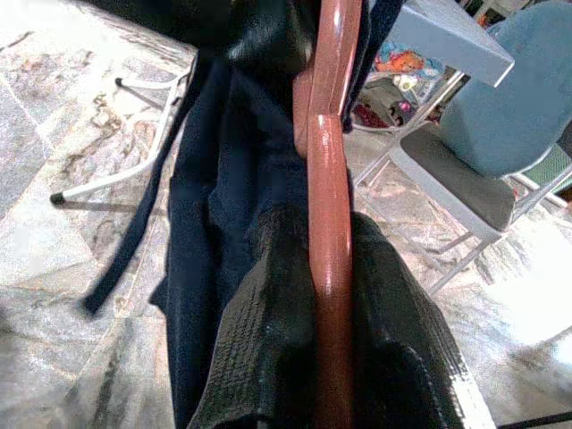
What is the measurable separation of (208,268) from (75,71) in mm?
1278

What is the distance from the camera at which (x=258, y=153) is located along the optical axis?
0.436 feet

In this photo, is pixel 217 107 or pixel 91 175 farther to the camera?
pixel 91 175

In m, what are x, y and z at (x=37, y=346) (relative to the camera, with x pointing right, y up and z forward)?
(-0.483, -0.265, 0.707)

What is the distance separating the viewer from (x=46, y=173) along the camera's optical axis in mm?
911

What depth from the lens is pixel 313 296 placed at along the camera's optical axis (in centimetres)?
6.6

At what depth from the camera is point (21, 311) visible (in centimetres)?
73.0

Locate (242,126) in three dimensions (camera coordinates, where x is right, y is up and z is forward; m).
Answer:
(-0.016, 0.031, 0.134)

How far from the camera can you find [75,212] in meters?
0.887

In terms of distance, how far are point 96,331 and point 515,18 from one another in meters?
1.285

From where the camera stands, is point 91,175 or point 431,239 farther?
point 431,239

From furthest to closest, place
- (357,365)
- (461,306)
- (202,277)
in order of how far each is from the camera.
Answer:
(461,306) → (202,277) → (357,365)

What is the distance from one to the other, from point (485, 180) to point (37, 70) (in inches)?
53.68

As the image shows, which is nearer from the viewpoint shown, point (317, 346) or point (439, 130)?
point (317, 346)

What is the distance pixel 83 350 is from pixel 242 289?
824mm

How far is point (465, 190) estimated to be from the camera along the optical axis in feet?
3.115

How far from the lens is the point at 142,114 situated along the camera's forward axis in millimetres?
1162

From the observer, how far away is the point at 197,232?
0.139m

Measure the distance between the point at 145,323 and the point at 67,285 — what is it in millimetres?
185

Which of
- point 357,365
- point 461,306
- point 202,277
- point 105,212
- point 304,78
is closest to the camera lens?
point 357,365

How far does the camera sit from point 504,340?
1.281m

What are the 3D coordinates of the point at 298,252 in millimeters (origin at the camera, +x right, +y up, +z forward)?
(3, -8, 72)
